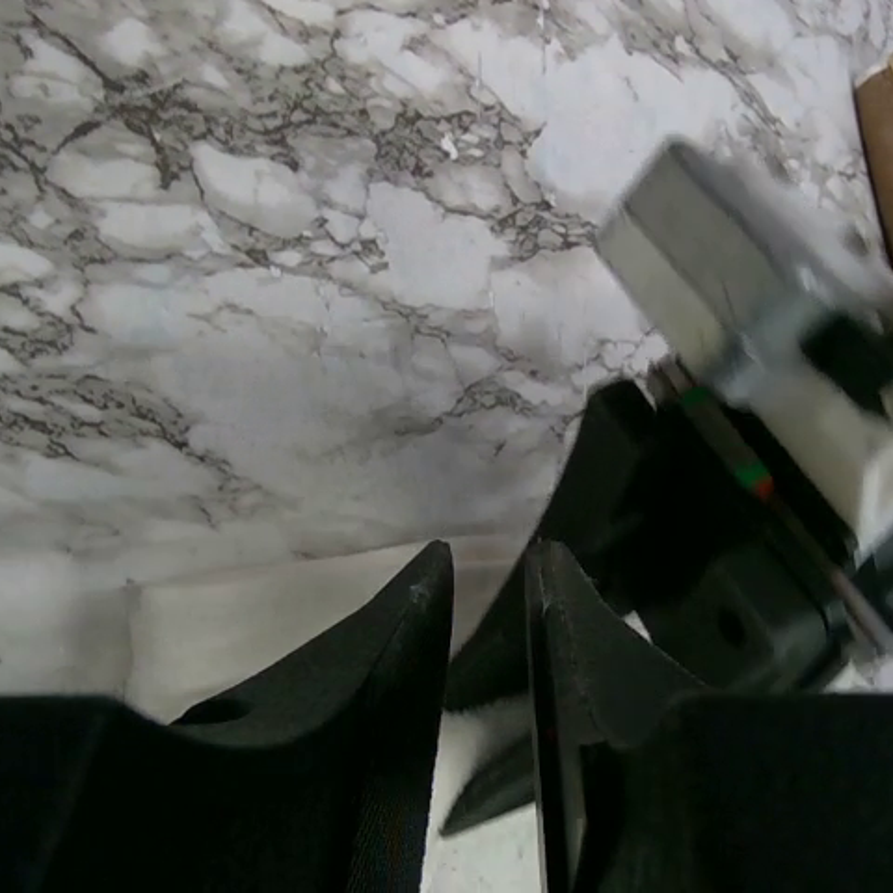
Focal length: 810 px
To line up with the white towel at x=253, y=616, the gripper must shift left.
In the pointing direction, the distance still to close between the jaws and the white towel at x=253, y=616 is 2 centimeters.
